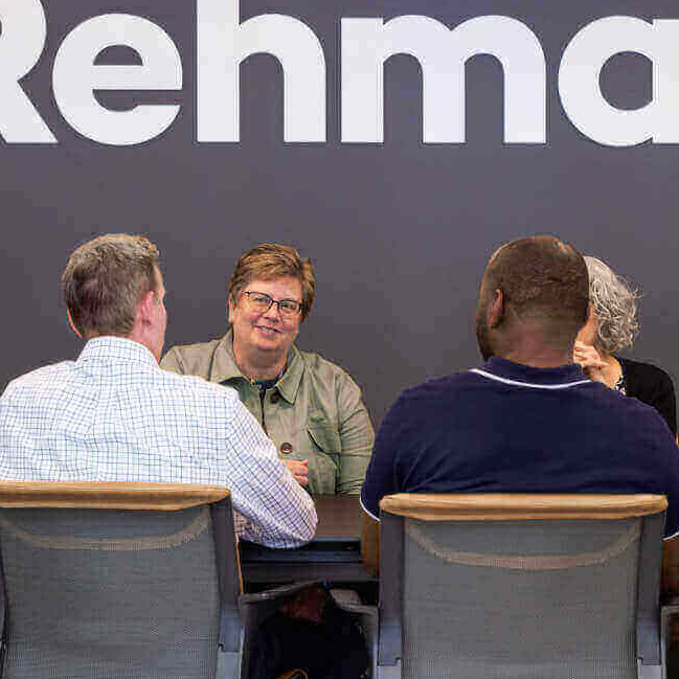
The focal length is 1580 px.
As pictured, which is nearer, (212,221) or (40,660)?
(40,660)

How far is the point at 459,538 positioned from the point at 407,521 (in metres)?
0.10

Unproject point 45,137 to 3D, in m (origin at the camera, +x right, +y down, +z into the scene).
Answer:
(-1.02, -0.70, 5.59)

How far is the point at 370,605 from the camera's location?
3.08 meters

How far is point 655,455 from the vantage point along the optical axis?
2946mm

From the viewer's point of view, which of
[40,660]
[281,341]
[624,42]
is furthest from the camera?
[624,42]

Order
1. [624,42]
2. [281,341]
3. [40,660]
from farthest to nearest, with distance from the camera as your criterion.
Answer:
1. [624,42]
2. [281,341]
3. [40,660]

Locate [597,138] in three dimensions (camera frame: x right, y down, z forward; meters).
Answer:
(0.91, -0.71, 5.52)

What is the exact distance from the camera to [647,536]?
2844 mm

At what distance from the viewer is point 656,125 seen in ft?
18.1

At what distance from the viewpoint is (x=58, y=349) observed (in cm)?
567

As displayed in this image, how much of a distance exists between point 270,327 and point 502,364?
4.73ft

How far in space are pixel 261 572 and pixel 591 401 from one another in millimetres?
775

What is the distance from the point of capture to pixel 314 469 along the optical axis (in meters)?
4.38

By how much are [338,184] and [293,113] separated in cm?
29

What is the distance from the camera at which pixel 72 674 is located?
300 cm

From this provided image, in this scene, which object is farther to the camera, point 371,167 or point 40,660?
point 371,167

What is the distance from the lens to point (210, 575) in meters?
2.95

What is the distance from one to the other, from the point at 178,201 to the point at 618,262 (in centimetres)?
157

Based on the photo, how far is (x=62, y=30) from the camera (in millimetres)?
5576

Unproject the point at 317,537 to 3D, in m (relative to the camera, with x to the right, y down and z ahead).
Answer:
(-0.05, 0.41, 3.30)

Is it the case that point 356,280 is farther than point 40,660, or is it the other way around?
point 356,280

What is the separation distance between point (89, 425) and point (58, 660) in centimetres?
46
